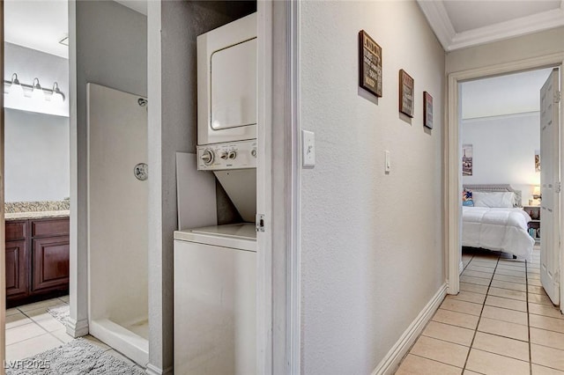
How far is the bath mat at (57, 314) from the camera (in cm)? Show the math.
Opposite edges: (47, 311), (69, 311)
True size ~ 18.2 cm
Apparent size = 69 - 47 = 22 px
Focal length ~ 330 px
Distance = focal length * true size / apparent size = 330 * 18.2 / 22 = 273.0 cm
